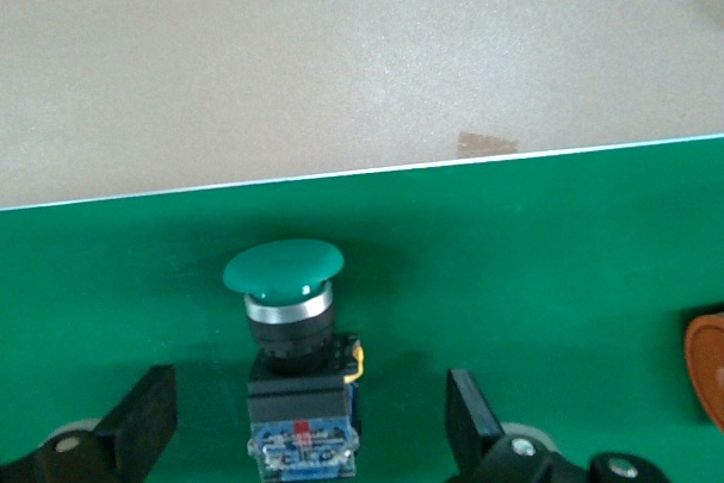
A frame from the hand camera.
<question>What is the distance that the fingertips are from the green tray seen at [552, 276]?
(A) 0.9 centimetres
(B) 9.2 centimetres
(C) 4.3 centimetres
(D) 2.0 centimetres</question>
<answer>B</answer>
<question>What is the distance that the fingertips are from the green-capped button?
(A) 9.4 centimetres
(B) 4.3 centimetres
(C) 45.0 centimetres
(D) 20.6 centimetres</question>
<answer>B</answer>
